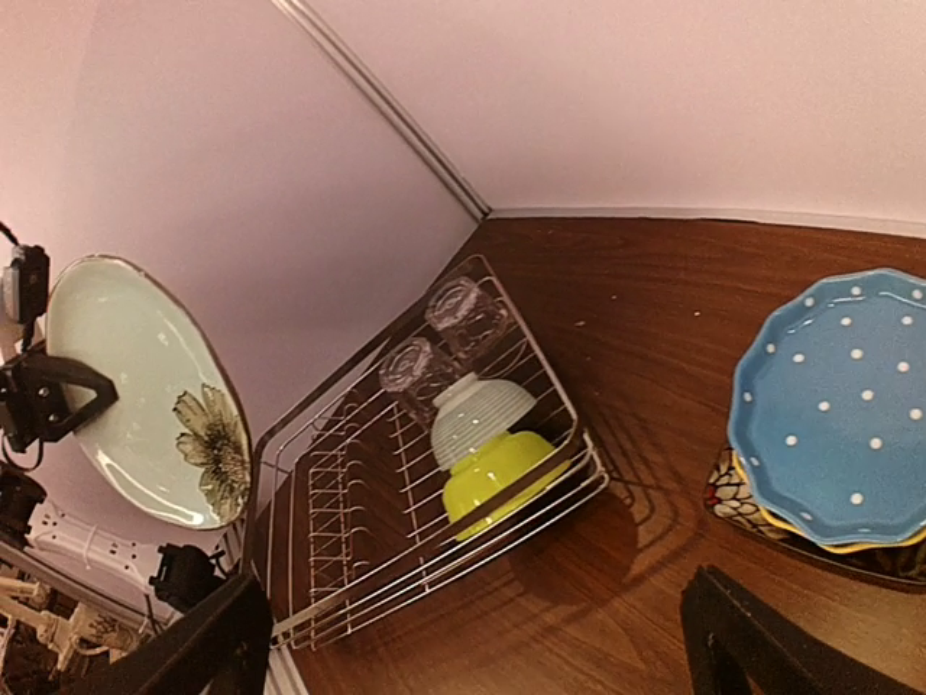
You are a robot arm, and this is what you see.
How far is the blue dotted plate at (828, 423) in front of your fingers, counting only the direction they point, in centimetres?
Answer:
15.7 centimetres
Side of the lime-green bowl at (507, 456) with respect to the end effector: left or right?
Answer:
Right
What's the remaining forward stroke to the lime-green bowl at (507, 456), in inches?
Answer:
8.9 inches
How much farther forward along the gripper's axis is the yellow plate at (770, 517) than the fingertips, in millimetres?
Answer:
129 millimetres
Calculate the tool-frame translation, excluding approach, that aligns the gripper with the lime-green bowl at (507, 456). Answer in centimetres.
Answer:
2.5 centimetres right and 12.8 centimetres down
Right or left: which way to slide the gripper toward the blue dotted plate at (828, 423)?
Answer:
Right
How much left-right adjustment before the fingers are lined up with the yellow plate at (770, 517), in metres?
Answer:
0.187 metres right
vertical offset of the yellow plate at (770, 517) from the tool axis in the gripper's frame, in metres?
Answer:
0.116 metres down
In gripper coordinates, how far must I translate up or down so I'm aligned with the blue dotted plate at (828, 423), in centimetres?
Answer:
6.5 centimetres down
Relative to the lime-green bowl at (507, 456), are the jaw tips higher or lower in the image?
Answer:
Lower
